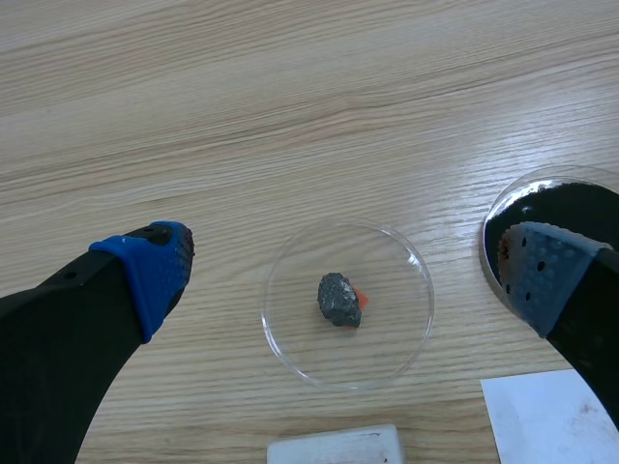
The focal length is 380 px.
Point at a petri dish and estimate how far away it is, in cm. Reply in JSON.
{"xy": [342, 358], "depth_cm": 19.9}
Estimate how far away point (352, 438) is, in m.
0.173
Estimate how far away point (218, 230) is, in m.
0.239
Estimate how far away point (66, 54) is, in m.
0.328
